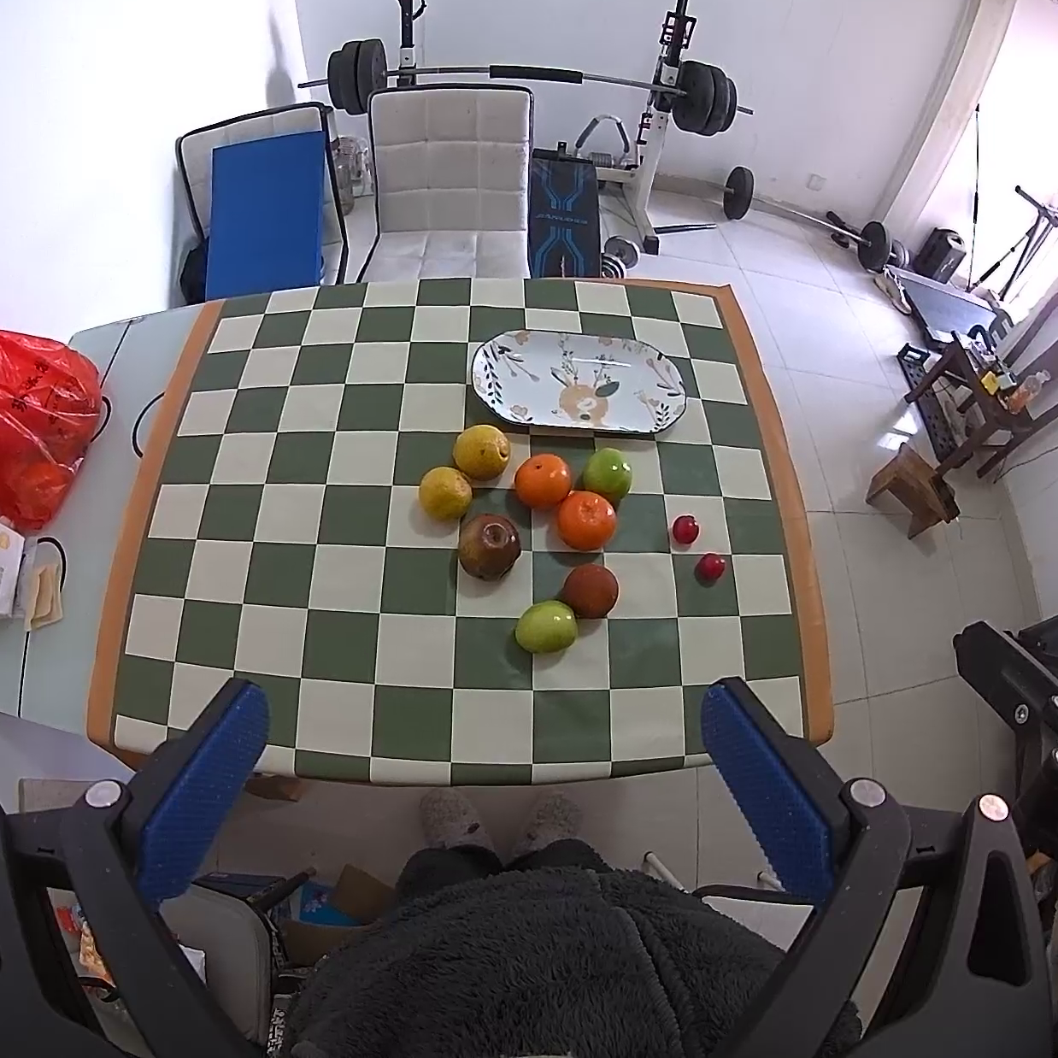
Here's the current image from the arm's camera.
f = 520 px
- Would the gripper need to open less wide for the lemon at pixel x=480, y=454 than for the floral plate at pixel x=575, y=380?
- yes
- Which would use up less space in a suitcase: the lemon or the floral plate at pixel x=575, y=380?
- the lemon
